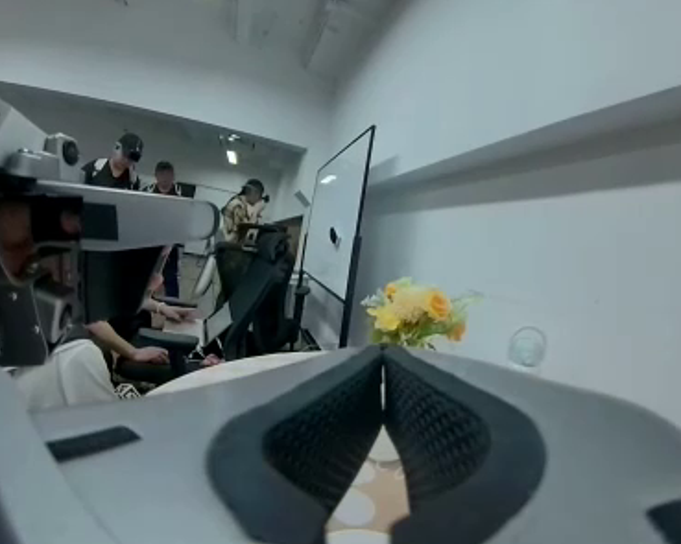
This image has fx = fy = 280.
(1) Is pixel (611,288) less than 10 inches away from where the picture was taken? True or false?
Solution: False
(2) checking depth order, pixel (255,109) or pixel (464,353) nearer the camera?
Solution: pixel (464,353)
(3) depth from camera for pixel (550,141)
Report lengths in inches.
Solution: 23.3
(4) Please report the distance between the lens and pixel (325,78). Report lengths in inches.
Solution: 114.7
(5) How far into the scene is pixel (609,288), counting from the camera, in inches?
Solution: 20.1
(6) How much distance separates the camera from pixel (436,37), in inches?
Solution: 39.5
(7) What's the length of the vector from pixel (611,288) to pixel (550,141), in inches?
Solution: 17.5
